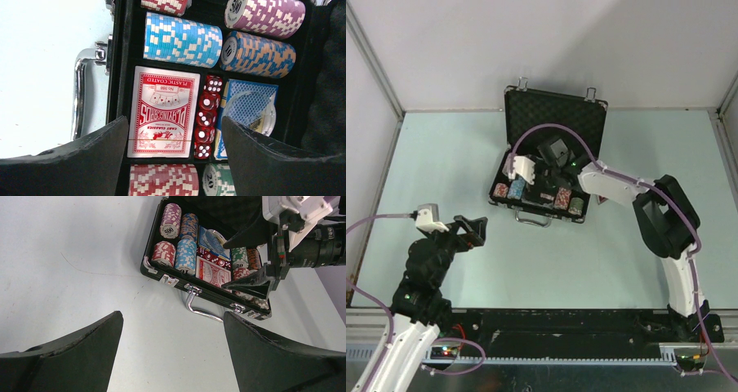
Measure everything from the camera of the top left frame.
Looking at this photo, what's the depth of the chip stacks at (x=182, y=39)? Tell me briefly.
Its depth is about 146 mm.
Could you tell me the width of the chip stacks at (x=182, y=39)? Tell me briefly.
Just about 37 mm.
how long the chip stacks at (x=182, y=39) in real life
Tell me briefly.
Roughly 67 mm at its longest.
